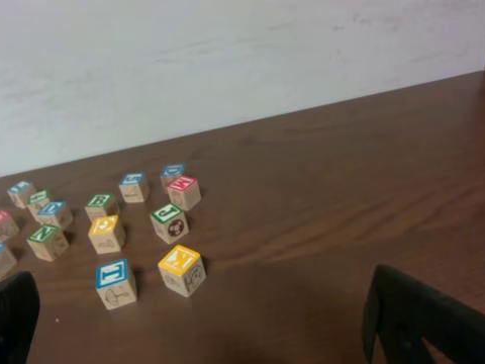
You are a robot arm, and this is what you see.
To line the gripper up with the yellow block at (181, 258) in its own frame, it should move 0.016 meters to the left and 0.119 meters down.
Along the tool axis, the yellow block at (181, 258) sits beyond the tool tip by 0.173 meters.
